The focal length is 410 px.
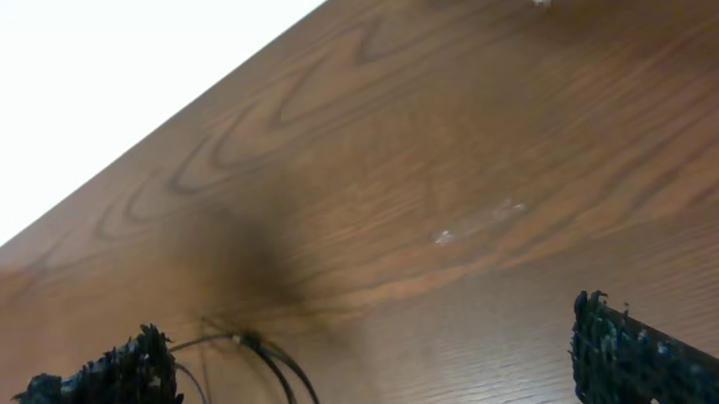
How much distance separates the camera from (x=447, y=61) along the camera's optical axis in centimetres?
39.0

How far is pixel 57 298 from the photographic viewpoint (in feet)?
2.303

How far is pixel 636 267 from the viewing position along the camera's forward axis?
0.979ft

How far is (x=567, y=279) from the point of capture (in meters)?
0.320

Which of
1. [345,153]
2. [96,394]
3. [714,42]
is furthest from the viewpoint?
[345,153]

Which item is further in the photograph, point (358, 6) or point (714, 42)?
point (358, 6)

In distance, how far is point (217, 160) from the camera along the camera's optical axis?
21.05 inches

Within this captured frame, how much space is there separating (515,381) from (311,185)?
27.6 centimetres

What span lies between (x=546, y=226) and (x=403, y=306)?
0.483ft

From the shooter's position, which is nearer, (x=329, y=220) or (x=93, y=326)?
(x=329, y=220)

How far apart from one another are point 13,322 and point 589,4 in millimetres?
1052

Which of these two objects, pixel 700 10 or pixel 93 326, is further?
pixel 93 326

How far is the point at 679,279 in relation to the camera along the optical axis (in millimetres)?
285

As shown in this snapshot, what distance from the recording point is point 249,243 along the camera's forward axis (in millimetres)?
491

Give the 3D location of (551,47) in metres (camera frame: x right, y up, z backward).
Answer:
(0.164, 0.132, -0.344)

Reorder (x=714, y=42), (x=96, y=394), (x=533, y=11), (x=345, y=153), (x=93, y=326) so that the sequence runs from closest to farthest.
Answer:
(x=96, y=394) < (x=714, y=42) < (x=533, y=11) < (x=345, y=153) < (x=93, y=326)

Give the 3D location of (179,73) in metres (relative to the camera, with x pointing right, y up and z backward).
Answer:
(-0.231, 0.165, -0.517)

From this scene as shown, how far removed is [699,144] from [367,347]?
1.048 ft

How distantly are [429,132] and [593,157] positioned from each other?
14.2 centimetres

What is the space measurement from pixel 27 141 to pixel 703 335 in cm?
77.0

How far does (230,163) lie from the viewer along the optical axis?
20.55 inches

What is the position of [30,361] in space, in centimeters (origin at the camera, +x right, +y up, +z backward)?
(-60.2, -29.1, -72.6)

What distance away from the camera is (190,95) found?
0.559 m
